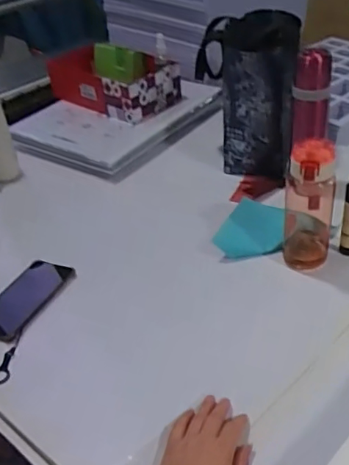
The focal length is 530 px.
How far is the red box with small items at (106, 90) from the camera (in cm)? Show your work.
Opposite edges: (47, 64), (182, 98)
True span ≈ 33.1 cm
Apparent span = √((182 - 47)² + (98 - 64)²) = 139 px
Distance = focal length · true span / apparent span = 530 · 33.1 / 139 = 126.2 cm
